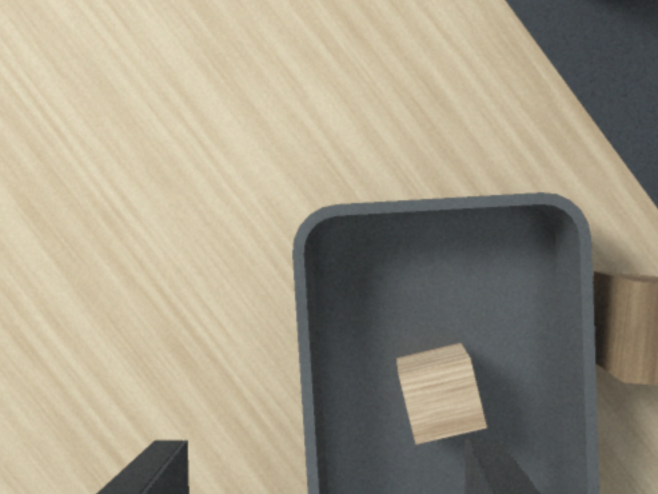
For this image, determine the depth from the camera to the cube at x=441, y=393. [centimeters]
25.0 centimeters.
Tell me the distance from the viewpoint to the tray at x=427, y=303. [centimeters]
27.7 centimeters.
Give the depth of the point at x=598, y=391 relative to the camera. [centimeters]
27.6 centimeters.
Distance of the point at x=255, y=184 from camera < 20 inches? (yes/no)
Yes.
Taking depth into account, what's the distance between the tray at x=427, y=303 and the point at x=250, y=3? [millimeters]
150 millimeters.
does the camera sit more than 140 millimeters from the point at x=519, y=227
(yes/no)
Yes.
